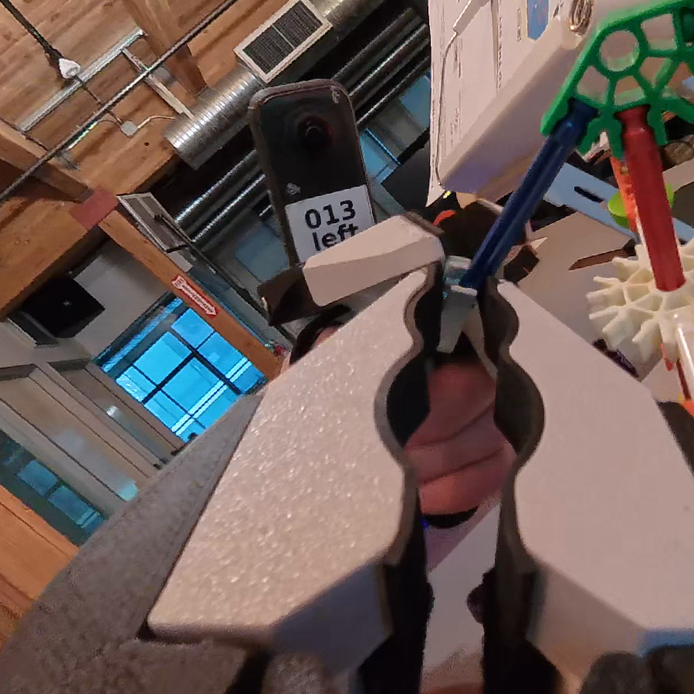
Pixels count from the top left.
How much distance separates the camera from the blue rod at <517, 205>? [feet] About 0.4 feet.
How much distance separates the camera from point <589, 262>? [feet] About 2.3 feet.
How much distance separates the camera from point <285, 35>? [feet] About 15.7 feet.
